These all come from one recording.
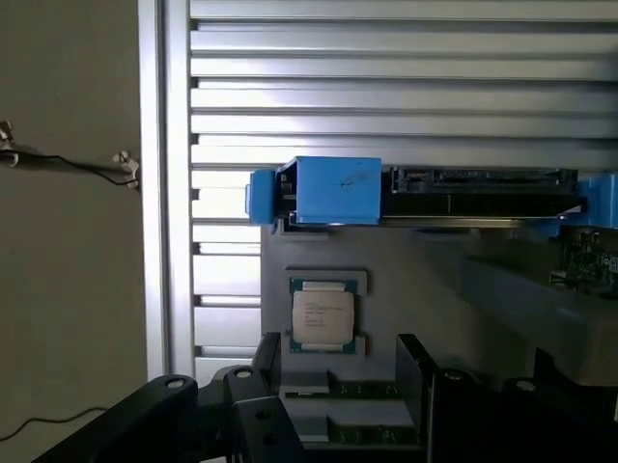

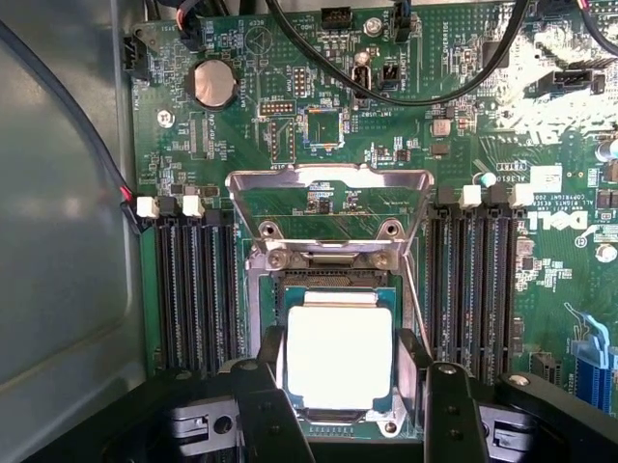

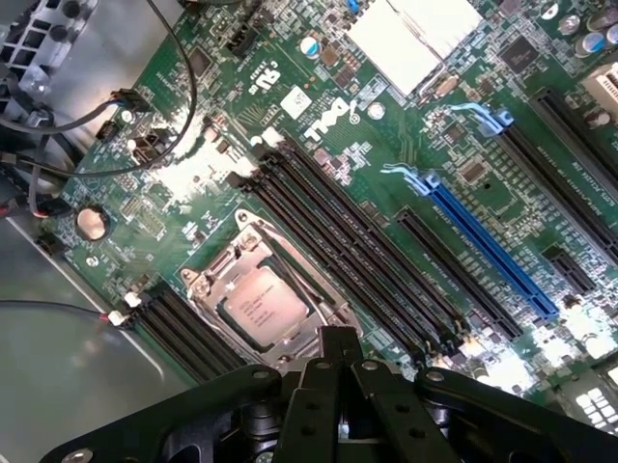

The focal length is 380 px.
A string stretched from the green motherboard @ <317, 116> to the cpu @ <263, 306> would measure 0.11 m.
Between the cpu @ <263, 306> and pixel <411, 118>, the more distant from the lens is the cpu @ <263, 306>.
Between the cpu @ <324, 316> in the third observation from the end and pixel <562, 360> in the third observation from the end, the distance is 0.14 m.
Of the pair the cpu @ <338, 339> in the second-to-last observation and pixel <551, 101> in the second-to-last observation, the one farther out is pixel <551, 101> in the second-to-last observation.
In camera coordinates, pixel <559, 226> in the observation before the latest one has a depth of 0.17 m.
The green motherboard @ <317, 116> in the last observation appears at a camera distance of 0.20 m.
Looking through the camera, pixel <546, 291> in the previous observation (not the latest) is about 0.17 m away.
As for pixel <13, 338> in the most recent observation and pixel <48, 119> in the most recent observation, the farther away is pixel <48, 119> in the most recent observation.
